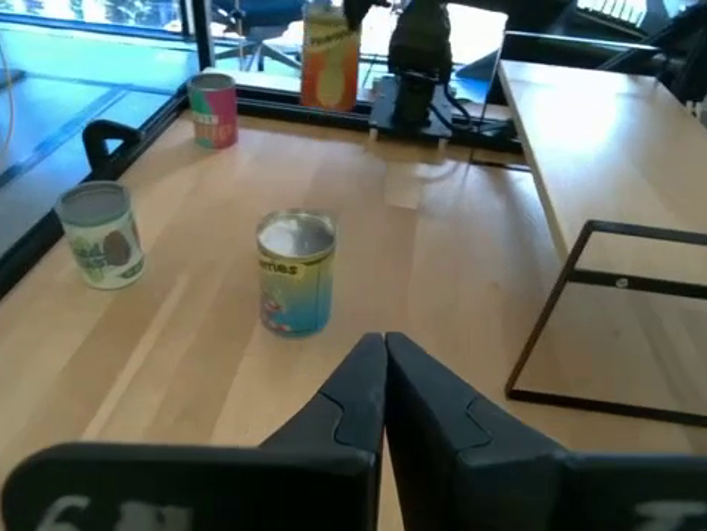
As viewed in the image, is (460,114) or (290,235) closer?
(290,235)

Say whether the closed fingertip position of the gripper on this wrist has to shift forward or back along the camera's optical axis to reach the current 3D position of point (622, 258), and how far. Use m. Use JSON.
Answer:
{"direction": "forward", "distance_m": 0.217}

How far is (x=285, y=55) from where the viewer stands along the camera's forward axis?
3.17m

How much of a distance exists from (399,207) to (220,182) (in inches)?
9.30

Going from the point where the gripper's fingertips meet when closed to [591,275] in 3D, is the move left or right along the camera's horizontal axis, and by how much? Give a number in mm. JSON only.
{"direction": "right", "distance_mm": 149}

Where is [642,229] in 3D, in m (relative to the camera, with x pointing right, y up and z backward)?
(0.177, 0.022, -0.296)

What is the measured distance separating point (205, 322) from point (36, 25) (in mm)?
4272

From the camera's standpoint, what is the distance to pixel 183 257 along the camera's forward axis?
0.51 m

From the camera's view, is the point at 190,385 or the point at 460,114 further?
the point at 460,114

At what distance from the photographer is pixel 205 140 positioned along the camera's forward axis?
67.9cm

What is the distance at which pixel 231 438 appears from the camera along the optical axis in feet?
1.18

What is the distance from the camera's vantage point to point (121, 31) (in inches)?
135.67

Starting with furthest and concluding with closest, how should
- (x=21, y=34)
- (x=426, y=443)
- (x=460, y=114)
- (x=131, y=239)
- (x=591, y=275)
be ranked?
(x=21, y=34) → (x=460, y=114) → (x=131, y=239) → (x=591, y=275) → (x=426, y=443)

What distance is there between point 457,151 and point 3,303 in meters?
0.61

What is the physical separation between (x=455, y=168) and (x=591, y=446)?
42.6 centimetres

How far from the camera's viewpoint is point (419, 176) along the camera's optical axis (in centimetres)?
67.5

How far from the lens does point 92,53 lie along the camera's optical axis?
3.31 metres

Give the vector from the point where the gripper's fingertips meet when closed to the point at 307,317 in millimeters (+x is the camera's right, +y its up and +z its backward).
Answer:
(-48, -26, -314)

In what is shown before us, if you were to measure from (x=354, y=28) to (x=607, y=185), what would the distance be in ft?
0.97

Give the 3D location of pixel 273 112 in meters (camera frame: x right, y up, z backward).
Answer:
(-0.131, 0.247, -0.771)

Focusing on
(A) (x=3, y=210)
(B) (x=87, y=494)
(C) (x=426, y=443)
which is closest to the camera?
(B) (x=87, y=494)

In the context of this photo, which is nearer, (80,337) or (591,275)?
(591,275)

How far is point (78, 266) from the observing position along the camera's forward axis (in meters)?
0.45

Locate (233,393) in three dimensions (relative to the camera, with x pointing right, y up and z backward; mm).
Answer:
(-100, -105, -389)

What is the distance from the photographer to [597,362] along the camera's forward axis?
45.1 cm

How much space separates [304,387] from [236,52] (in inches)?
120.58

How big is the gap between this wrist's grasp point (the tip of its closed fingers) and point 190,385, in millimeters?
324
